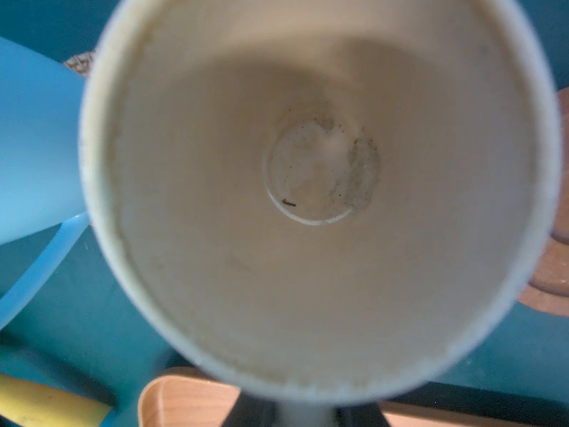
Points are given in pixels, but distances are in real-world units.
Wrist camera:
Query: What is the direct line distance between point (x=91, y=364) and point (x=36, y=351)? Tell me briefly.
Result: The straight-line distance between point (x=91, y=364) and point (x=36, y=351) is 50 mm.
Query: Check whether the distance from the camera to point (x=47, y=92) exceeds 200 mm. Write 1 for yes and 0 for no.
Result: 0
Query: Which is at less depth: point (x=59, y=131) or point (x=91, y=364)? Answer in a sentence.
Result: The nearer to the camera, of point (x=59, y=131) and point (x=91, y=364), is point (x=59, y=131).
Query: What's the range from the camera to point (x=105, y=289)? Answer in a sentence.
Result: Relative to the camera, point (x=105, y=289) sits at a depth of 190 mm.
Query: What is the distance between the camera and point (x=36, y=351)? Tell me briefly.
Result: The distance between the lens and point (x=36, y=351) is 218 mm.
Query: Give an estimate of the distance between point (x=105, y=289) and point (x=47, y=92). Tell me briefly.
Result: As the crow flies, point (x=105, y=289) to point (x=47, y=92) is 146 mm.
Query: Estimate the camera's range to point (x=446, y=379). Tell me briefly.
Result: Along the camera's viewing axis, point (x=446, y=379) is 152 mm out.
